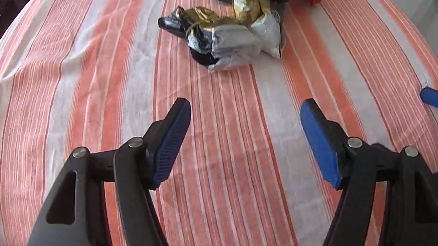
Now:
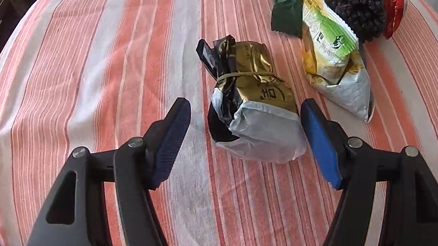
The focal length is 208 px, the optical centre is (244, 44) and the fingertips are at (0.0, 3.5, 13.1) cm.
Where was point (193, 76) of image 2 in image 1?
[154, 27]
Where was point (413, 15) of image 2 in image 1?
out of view
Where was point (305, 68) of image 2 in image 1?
[232, 21]
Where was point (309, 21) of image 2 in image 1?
out of view
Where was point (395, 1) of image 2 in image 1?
out of view
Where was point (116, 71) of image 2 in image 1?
[102, 28]
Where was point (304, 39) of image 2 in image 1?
[232, 1]
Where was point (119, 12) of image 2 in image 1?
out of view
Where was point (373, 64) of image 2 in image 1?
[298, 24]
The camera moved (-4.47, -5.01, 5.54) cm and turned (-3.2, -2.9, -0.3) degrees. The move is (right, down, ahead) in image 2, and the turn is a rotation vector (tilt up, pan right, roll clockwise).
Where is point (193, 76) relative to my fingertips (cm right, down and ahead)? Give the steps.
In image 1: (154, 27)
Lens distortion: small
Without the rotation = (154, 27) rotated by (3.2, 2.9, 0.3) degrees = (166, 15)
Parallax in y = 15 - 76 = -61 px
Pixels from centre = 15 - 44 = -29 px
Depth = (focal length · move down - pixels from centre · move ahead) / parallax = (208 · (-5.01) - (-29) · 5.54) / (-61) = (-1042.08 - (-160.66)) / (-61) = -881.42 / (-61) = 14.4 cm
Right of the camera ≈ -3.7 cm
Down from the camera ≈ 2.3 cm
From the fingertips = (right, down, depth) - fingertips = (-3.7, 2.3, 14.4) - (0.0, 3.5, 13.1) = (-3.7, -1.2, 1.3) cm
Would the fingertips close on that exact spot? no
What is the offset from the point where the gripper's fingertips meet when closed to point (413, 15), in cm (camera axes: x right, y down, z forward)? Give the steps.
In image 1: out of view, so can't triangulate
Estimated depth ≈ 19.8 cm
Right of the camera ≈ 21.4 cm
Down from the camera ≈ -3.8 cm
From the fingertips = (right, down, depth) - fingertips = (21.4, -3.8, 19.8) - (0.0, 3.5, 13.1) = (21.4, -7.3, 6.7) cm
Would the fingertips close on that exact spot? no
